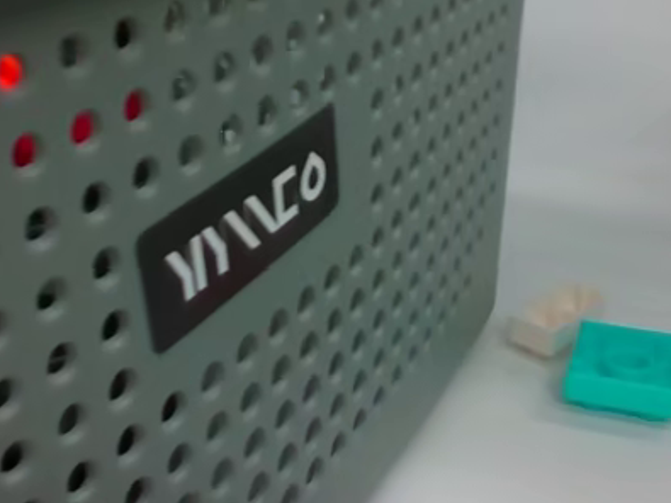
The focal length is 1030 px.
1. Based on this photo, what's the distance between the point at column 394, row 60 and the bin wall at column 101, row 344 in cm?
Approx. 9.6 centimeters
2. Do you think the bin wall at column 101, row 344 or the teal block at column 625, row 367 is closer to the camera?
The bin wall
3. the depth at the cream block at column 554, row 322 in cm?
Approx. 33.1 centimeters
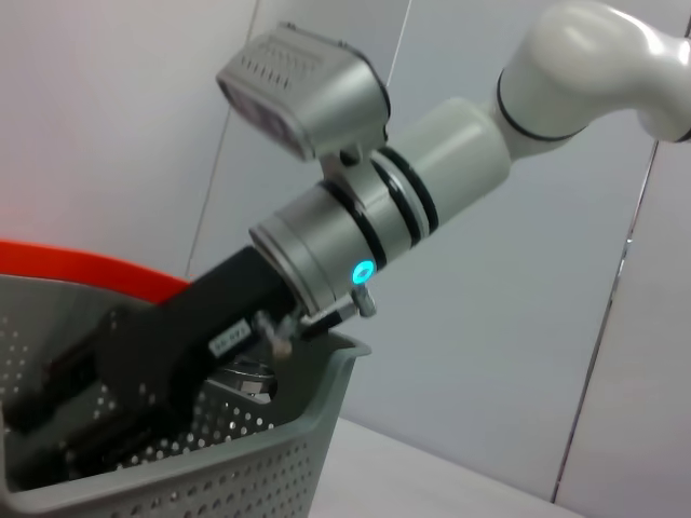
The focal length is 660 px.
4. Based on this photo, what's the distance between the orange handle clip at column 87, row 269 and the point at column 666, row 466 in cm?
Approx. 73.7 centimeters
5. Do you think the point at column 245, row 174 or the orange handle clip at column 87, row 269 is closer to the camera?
The orange handle clip at column 87, row 269
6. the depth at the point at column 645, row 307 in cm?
Approx. 87.2 centimeters
